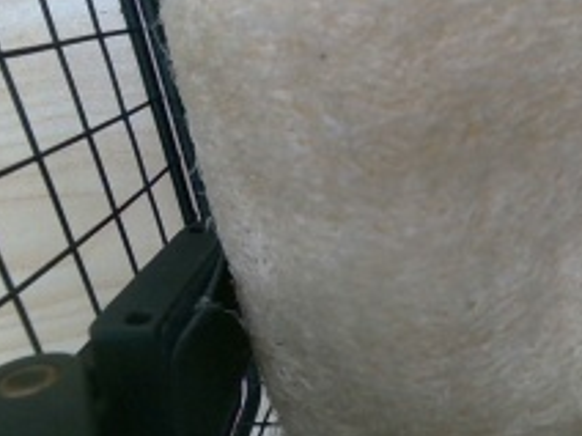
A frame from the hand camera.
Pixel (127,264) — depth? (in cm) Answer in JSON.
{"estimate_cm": 14.7}
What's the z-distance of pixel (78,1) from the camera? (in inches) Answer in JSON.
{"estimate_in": 5.0}
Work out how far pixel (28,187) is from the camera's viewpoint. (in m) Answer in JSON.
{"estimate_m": 0.144}
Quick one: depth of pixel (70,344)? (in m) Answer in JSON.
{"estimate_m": 0.157}
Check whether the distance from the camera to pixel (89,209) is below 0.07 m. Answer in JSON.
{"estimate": false}
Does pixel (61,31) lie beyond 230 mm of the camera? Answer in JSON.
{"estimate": false}
